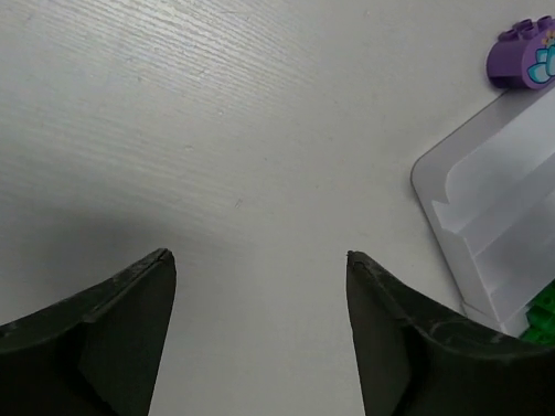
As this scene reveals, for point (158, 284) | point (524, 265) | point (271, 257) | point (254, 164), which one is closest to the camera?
point (158, 284)

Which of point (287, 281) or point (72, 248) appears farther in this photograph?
point (287, 281)

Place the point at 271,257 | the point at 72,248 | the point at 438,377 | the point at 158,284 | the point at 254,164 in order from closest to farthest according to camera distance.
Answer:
the point at 438,377
the point at 158,284
the point at 72,248
the point at 254,164
the point at 271,257

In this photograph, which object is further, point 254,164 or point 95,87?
point 254,164

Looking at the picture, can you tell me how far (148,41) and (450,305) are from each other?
1.066 feet

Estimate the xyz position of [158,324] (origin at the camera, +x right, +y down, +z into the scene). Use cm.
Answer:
(-3.6, 3.6, 13.1)

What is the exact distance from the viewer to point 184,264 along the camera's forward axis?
283 mm

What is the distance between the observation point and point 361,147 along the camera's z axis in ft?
1.023

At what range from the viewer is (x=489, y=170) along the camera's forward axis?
1.187ft

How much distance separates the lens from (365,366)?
11.7cm

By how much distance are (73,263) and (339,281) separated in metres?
0.188

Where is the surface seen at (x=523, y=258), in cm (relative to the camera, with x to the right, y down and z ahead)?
(23.0, 4.7, 40.4)

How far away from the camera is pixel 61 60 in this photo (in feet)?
0.750

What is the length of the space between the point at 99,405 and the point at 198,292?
0.205 meters

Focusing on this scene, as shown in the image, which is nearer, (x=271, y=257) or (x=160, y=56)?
(x=160, y=56)

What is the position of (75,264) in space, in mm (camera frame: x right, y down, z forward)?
(-121, 34, 257)

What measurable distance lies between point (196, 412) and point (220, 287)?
9.9cm

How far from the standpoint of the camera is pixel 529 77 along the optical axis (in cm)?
31.5

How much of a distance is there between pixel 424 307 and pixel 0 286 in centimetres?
24.4

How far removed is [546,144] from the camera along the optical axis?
38.0 centimetres

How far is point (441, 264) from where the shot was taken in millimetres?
371

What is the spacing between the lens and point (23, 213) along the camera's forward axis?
0.240 metres

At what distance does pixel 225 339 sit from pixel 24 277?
13.6 centimetres
